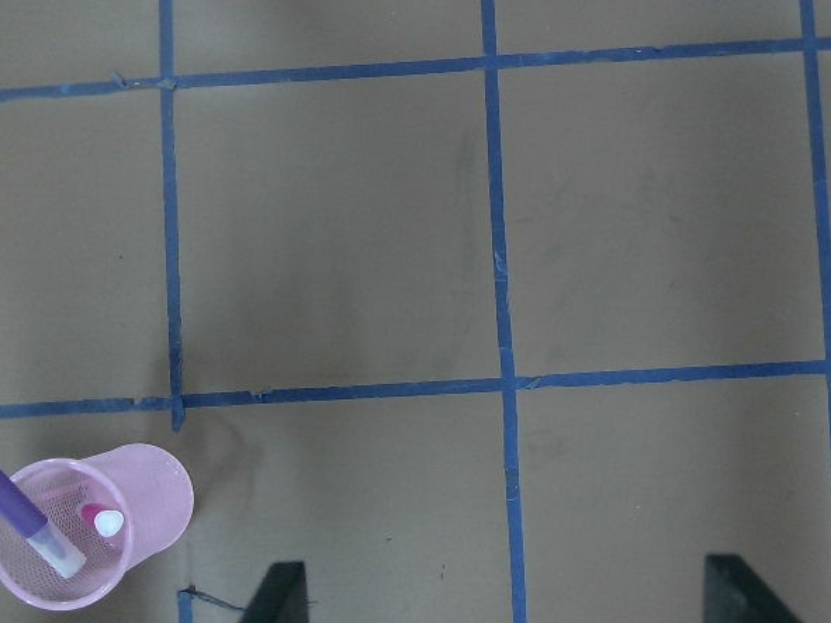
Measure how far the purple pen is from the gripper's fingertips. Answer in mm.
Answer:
About 320 millimeters.
